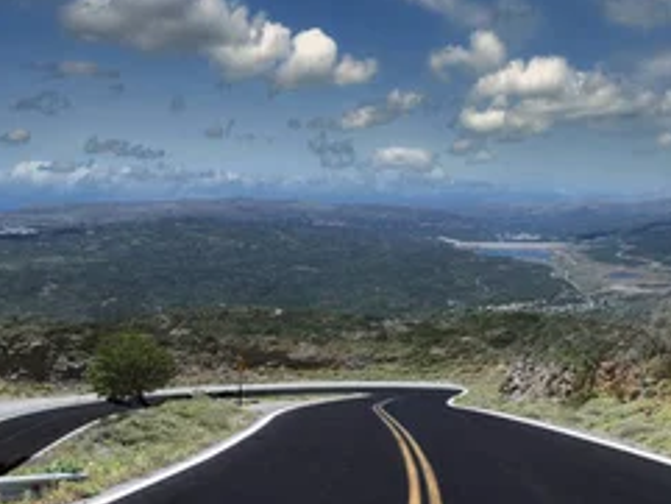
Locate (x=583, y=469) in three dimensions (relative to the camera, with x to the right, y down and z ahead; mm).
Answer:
(3663, 3201, 12545)

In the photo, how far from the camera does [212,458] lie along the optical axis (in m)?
16.0

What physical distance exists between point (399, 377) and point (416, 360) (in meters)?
6.57

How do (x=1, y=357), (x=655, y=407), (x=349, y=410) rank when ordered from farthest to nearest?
(x=1, y=357) → (x=349, y=410) → (x=655, y=407)

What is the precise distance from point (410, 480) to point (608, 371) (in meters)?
16.0

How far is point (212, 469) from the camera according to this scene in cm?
1415

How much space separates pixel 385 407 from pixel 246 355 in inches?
1732

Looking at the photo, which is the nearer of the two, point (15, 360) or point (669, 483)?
point (669, 483)

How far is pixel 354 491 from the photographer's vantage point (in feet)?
36.6

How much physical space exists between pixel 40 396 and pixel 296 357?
23.1 m

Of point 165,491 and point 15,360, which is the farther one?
point 15,360

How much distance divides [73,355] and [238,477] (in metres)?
62.3

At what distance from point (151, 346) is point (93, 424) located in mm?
14450

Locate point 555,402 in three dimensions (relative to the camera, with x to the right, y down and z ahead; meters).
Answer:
(7.34, 5.00, 28.36)

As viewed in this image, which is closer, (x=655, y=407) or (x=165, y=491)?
(x=165, y=491)

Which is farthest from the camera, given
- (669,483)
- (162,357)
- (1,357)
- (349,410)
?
(1,357)

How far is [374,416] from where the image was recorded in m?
29.3

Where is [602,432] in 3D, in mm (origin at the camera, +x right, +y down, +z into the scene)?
(6072, 4106, 19231)

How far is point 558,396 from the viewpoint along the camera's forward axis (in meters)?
29.6

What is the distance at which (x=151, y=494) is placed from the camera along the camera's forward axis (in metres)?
11.4

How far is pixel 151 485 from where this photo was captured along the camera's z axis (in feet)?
40.3

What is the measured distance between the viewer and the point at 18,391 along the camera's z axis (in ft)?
212

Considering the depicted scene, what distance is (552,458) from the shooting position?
1419 cm
